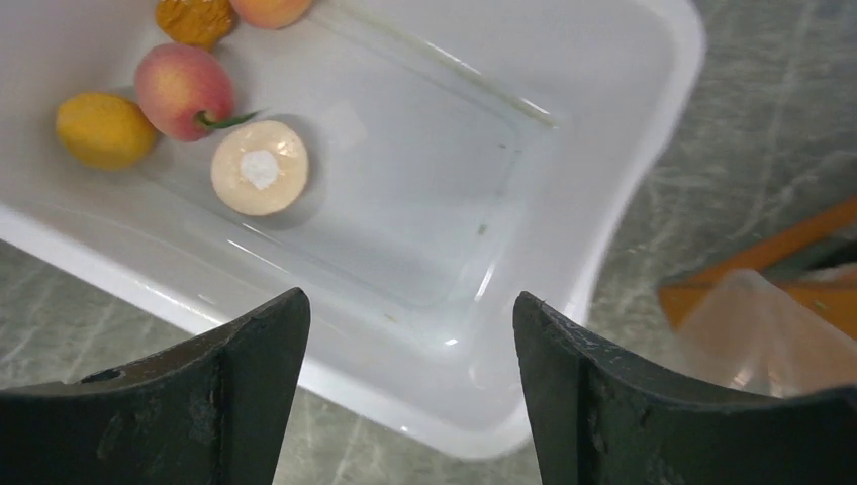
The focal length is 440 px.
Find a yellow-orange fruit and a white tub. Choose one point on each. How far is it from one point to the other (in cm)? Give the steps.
Yellow-orange fruit: at (103, 130), depth ~ 32.7 cm
White tub: at (606, 152), depth ~ 30.0 cm
Difference across the image ~ 37.0 cm
Depth difference = 32.7 - 30.0 = 2.7 cm
Straight-line distance = sqrt(difference across the image**2 + depth difference**2) = sqrt(37.0**2 + 2.7**2) = 37.1 cm
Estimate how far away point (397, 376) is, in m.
0.280
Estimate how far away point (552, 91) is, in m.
0.383
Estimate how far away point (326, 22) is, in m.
0.401
